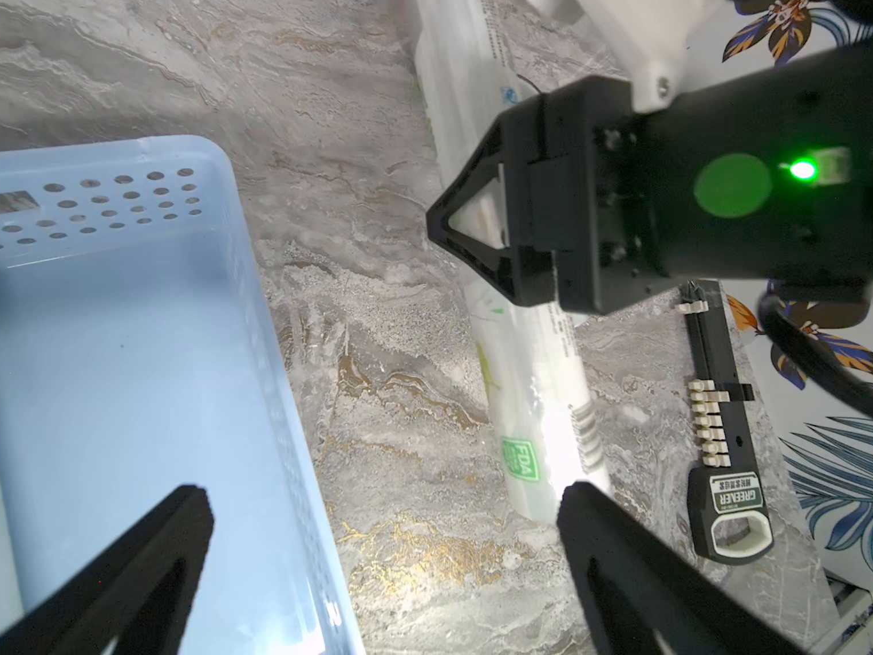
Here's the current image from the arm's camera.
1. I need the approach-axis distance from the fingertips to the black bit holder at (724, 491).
183mm
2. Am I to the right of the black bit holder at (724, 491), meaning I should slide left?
Nope
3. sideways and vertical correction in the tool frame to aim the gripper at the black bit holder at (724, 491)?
323mm right and 238mm down
